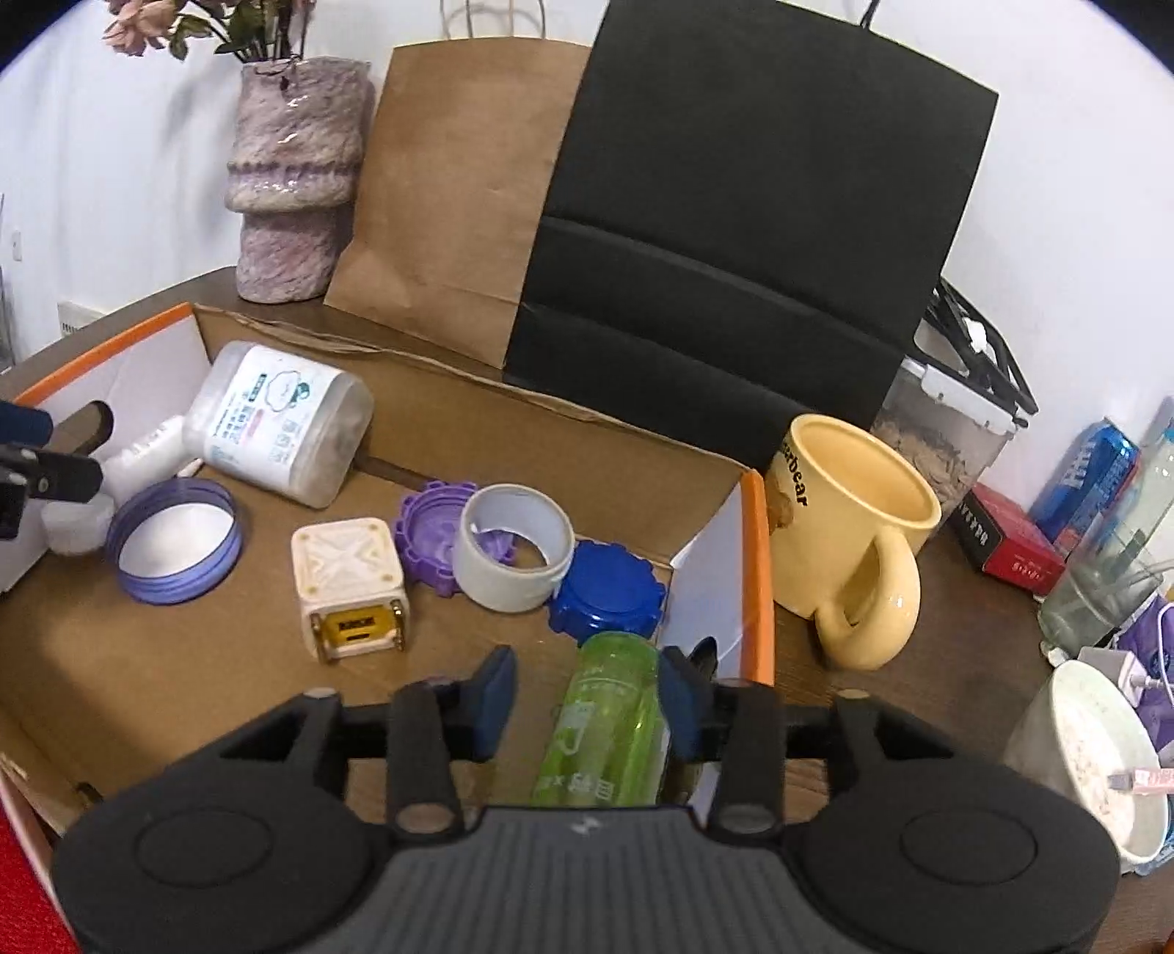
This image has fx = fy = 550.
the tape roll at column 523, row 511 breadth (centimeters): 4
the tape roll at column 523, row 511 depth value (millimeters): 217
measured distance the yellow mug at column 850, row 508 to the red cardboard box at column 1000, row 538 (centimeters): 23
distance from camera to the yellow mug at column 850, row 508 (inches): 9
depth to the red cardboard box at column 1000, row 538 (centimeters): 34
